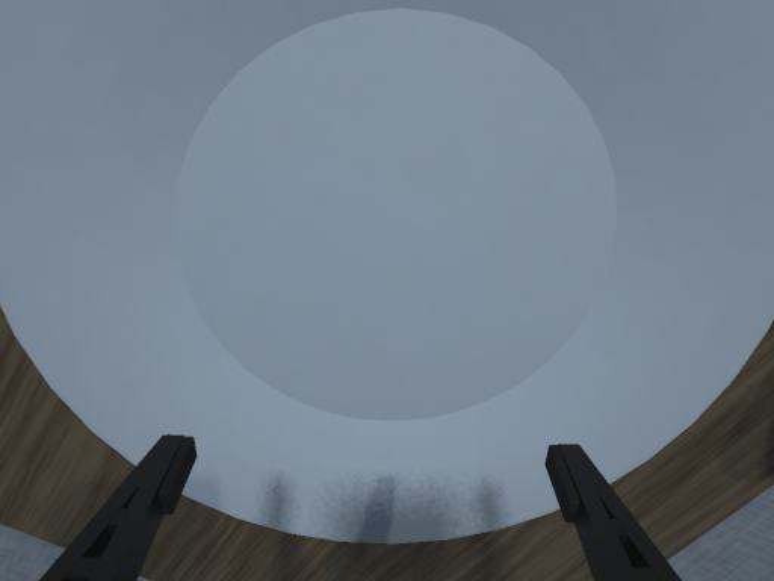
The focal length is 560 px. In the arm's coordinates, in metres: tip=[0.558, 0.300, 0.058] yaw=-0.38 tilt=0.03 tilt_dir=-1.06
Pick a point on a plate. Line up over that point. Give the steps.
Plate: at (387, 239)
Spot straight below the gripper: (371, 269)
Offset right in the picture ≈ 0.005 m
Offset up in the picture ≈ 0.012 m
Picture right, in the arm's axes = (cos(yaw), sin(yaw)) = (cos(-0.38), sin(-0.38)) = (0.929, -0.371)
Picture up, in the arm's axes = (-sin(yaw), cos(yaw)) = (0.371, 0.929)
Move = offset right · picture right + offset up · picture up = 0.005 · (0.929, -0.371) + 0.012 · (0.371, 0.929) = (0.009, 0.009) m
Goal = tip + move = (0.558, 0.300) + (0.009, 0.009) = (0.567, 0.309) m
Distance to move = √(0.009² + 0.009²) = 0.013 m
Lined up before moving (within 0.02 m)? 0.013 < 0.02, so yes
